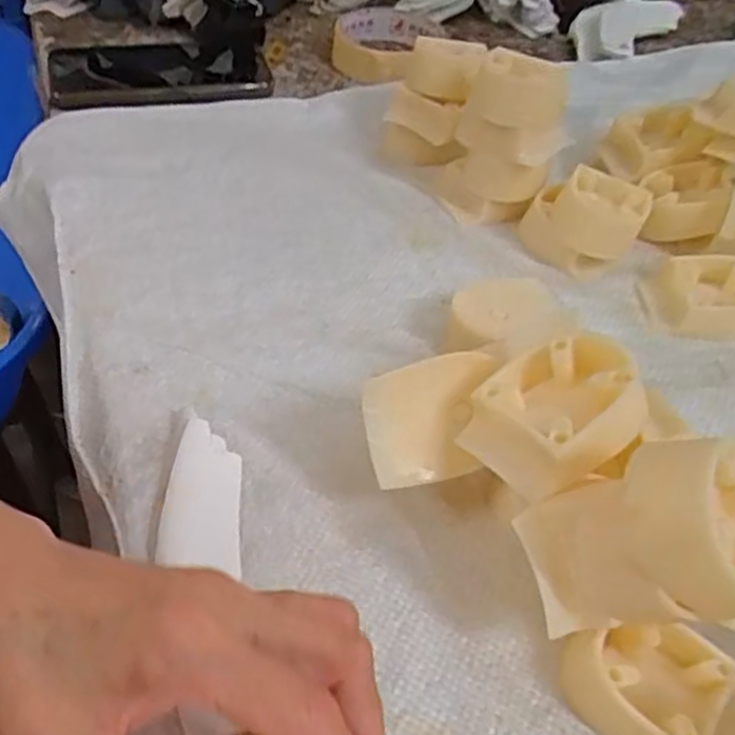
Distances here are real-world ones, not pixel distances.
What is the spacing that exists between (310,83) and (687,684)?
0.49 metres

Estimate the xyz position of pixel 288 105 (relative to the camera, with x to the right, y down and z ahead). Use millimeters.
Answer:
(-62, -187, 563)

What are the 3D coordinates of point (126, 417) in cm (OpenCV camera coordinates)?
(-11.6, 2.4, 33.6)

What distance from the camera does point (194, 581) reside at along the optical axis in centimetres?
19.8

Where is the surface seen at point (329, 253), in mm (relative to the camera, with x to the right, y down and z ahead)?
(-25, -64, 445)

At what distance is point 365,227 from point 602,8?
412mm

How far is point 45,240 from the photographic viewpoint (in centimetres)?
44.2

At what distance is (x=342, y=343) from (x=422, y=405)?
96 millimetres

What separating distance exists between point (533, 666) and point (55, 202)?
0.36m

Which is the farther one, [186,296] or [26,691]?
[186,296]

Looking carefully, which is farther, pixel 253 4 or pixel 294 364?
pixel 253 4

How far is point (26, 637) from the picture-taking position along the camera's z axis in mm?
175

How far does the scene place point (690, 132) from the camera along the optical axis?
510 millimetres

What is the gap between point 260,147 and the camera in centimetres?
51.1

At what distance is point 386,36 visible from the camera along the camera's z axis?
66.3 centimetres

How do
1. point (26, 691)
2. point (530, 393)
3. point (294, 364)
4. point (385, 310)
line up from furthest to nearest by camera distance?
point (385, 310) > point (294, 364) > point (530, 393) > point (26, 691)

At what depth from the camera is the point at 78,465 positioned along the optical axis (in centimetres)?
33.3

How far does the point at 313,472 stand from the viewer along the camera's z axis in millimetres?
330

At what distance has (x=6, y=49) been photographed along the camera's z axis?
0.76 m

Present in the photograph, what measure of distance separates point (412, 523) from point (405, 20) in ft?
1.60

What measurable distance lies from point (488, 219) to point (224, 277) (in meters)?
0.18

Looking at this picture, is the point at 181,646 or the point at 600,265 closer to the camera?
the point at 181,646

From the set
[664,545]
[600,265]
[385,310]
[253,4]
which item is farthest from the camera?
[253,4]
